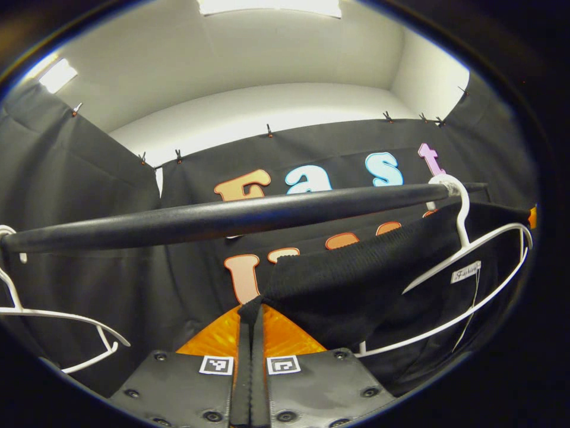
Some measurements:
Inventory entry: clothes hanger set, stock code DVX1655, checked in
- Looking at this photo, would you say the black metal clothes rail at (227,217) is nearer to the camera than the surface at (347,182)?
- yes
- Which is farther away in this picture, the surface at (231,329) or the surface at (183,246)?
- My answer is the surface at (183,246).
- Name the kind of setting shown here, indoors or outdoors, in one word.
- Indoors
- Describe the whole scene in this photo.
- A fisheye view shows a black rail running across the frame with white hangers on it and a dark garment hanging at the right. Black curtains clipped along the top form the backdrop, decorated with colourful cut-out letters. A gripper with orange parts and square printed markers reaches in from the bottom.
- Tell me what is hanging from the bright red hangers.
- The hangers are white, not red; a dark garment hangs at the right.
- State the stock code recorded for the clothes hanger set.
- DVX1655
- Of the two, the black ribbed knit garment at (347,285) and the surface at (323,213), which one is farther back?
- The black ribbed knit garment at (347,285) lies farther out.
